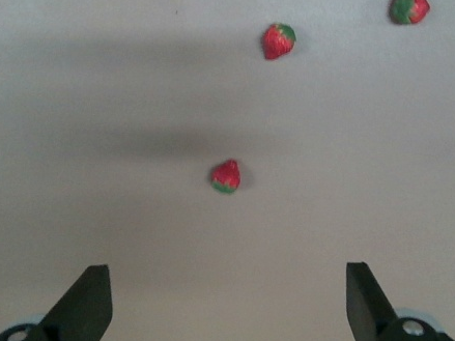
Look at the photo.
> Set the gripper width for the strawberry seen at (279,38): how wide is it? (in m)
0.032
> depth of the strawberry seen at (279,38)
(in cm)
39.1
